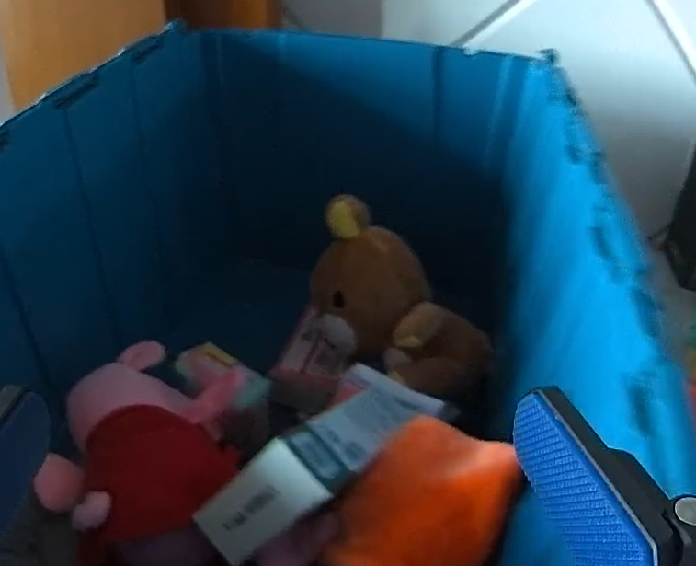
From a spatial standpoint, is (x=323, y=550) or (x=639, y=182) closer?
(x=323, y=550)

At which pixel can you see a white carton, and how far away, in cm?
(286, 479), 25.7 cm

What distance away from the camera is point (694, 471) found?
144 mm

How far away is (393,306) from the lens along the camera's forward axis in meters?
0.459

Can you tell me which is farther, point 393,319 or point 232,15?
point 232,15

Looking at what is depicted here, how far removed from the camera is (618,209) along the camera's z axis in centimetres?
26.6

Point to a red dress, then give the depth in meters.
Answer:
(148, 452), 0.298 meters

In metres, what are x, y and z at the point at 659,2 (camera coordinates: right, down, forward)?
(0.434, -0.358, 0.612)

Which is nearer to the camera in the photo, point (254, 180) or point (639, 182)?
point (254, 180)

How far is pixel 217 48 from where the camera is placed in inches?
22.49

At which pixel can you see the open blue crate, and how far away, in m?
(111, 194), 0.459 m

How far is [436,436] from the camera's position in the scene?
0.978 ft

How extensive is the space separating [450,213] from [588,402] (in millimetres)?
422

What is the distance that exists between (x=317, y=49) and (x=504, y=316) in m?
0.326

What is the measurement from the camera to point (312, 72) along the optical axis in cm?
56.8

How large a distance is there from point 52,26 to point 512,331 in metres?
0.703

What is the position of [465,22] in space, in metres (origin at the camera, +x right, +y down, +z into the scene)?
(0.167, -0.345, 0.698)

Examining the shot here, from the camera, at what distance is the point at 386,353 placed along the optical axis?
1.497 ft

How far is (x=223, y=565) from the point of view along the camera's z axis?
0.316m

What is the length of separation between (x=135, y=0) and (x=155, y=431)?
0.557 m
